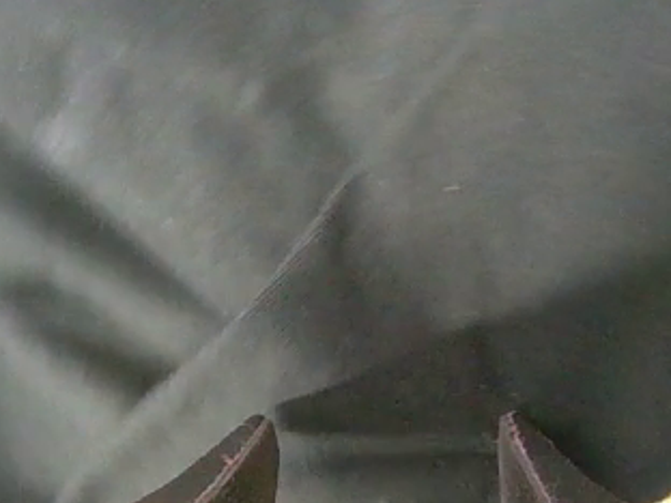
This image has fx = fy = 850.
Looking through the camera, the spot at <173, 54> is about 16.3 cm away.
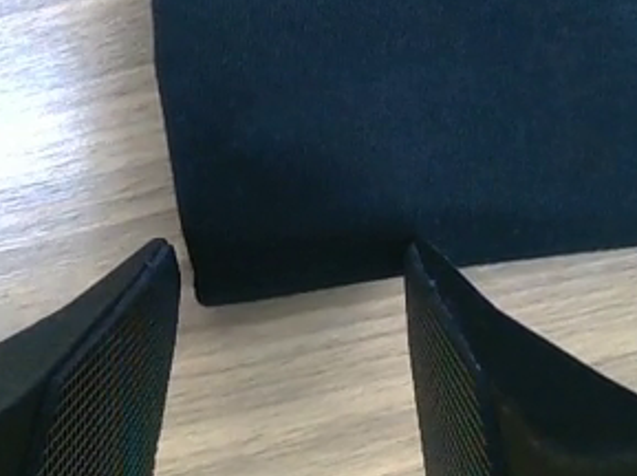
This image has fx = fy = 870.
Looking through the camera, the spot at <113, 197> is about 15.3 cm away.
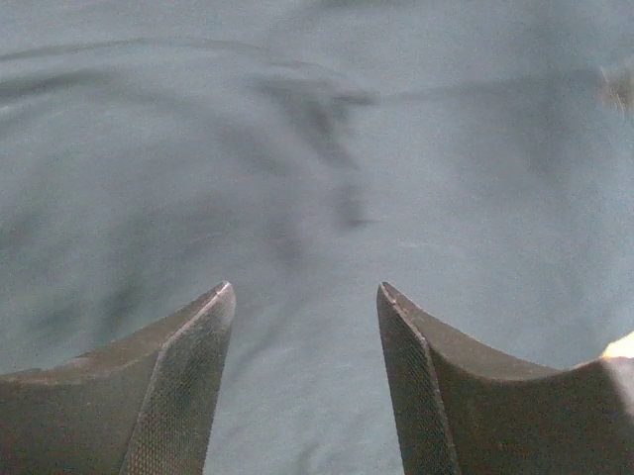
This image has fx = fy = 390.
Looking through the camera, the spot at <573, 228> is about 34.6 cm away.
